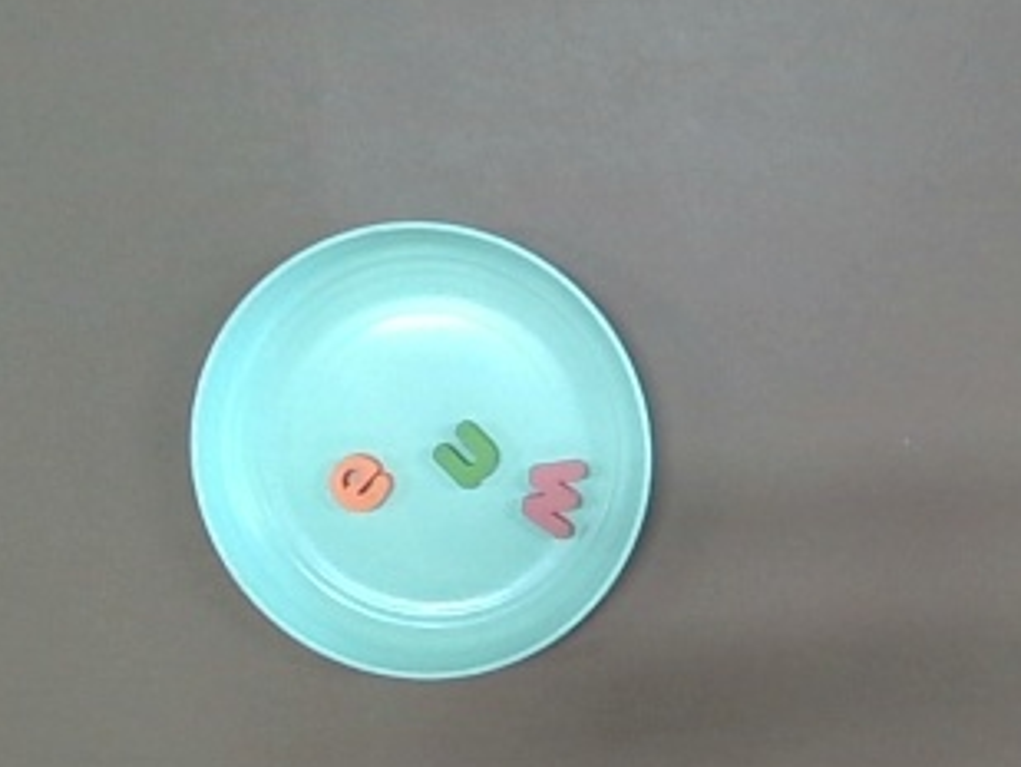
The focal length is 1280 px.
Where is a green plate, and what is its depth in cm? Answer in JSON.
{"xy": [394, 315], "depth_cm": 56.1}
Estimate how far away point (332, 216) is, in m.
0.559
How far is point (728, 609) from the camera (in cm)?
58.2
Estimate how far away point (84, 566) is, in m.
0.587
